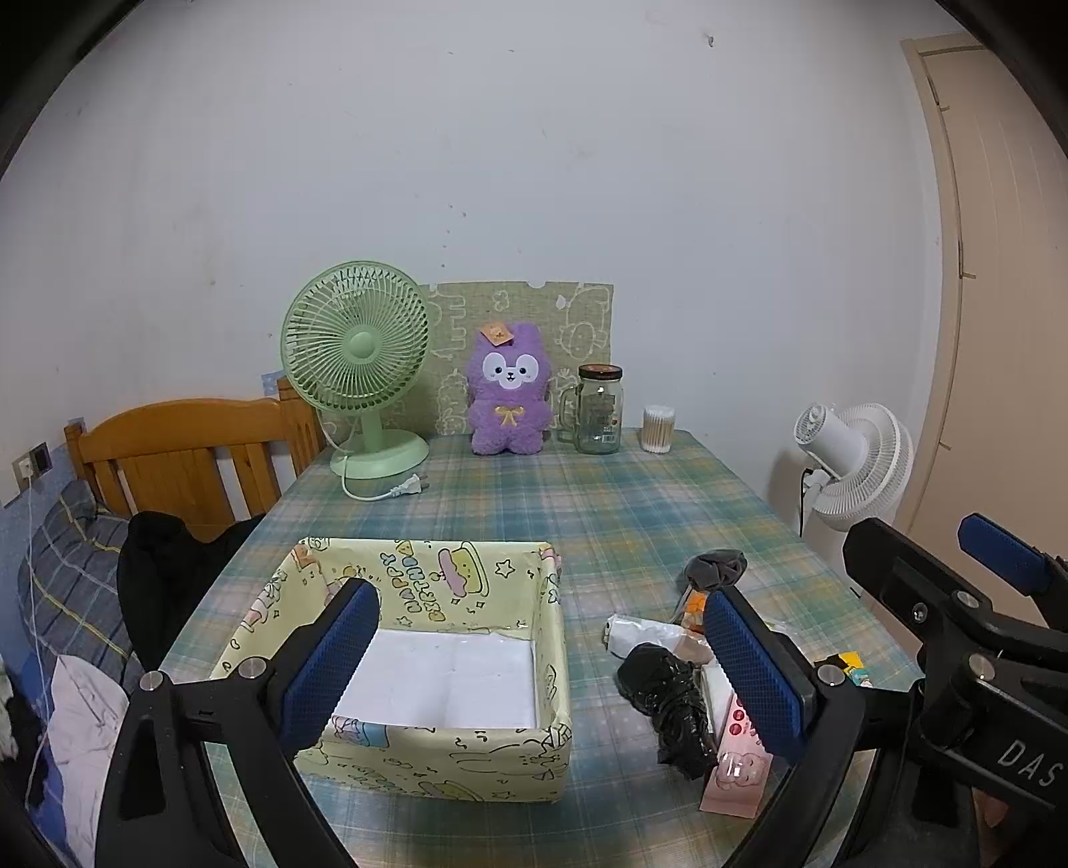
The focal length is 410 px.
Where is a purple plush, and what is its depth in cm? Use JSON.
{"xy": [510, 396], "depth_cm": 64.7}
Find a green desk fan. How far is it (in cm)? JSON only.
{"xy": [356, 364], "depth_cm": 48.5}
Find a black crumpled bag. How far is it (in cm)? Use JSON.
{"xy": [667, 700], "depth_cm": 22.4}
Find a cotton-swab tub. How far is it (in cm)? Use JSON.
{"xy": [658, 429], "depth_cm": 67.2}
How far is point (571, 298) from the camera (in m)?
0.69
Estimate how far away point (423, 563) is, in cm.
28.8
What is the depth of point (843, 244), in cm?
65.9
